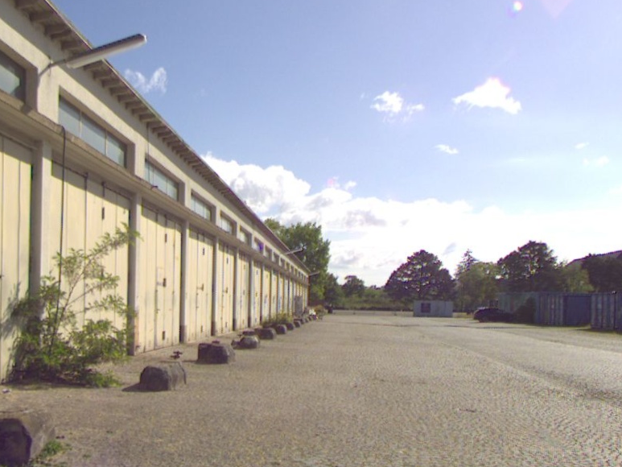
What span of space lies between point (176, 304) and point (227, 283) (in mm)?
10696

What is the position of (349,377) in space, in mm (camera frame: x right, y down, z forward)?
(720, 2689, 15664)

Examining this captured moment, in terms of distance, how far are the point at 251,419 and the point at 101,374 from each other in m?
4.62

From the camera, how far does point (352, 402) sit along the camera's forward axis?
1143cm

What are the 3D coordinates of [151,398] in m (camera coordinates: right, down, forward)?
(-2.14, 2.13, 10.47)

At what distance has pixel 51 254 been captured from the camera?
43.3ft

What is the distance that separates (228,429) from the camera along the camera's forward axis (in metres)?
8.33

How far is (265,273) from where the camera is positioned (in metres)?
50.9

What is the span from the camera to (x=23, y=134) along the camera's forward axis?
39.7ft

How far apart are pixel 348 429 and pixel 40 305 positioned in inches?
231

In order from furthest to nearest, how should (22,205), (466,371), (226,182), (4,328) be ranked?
(226,182), (466,371), (22,205), (4,328)

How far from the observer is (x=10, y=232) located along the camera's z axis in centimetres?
1144

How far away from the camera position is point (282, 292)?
64.7m

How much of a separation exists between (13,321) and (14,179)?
207cm

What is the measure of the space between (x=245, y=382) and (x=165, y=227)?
9.54m

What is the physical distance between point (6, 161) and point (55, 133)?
149 cm

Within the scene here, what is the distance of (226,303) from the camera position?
1343 inches

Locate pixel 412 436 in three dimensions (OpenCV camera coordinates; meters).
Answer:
(1.07, 2.09, 8.72)

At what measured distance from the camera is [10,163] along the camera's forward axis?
1152cm

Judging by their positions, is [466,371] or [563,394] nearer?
[563,394]

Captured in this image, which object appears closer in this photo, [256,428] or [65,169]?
[256,428]

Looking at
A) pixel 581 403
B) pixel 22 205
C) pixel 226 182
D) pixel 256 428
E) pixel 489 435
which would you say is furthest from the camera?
pixel 226 182

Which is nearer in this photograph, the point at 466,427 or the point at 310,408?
the point at 466,427
